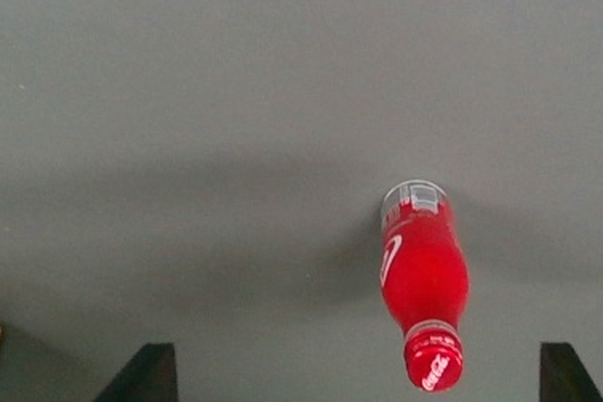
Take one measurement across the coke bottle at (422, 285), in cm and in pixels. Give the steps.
True size ≈ 4.9 cm
Edge pixels: (381, 285), (469, 285)
Size in the image = 469 − 381 = 88 px
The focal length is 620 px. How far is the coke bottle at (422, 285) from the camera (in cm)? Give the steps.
Distance = focal length × true size ÷ size in the image = 620 × 4.9 ÷ 88 = 34.5 cm
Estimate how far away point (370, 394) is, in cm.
49.7
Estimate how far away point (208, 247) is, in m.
0.455
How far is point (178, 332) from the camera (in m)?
0.473
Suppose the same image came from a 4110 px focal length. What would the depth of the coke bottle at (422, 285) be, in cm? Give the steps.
Distance = focal length × true size ÷ size in the image = 4110 × 4.9 ÷ 88 = 228.9 cm
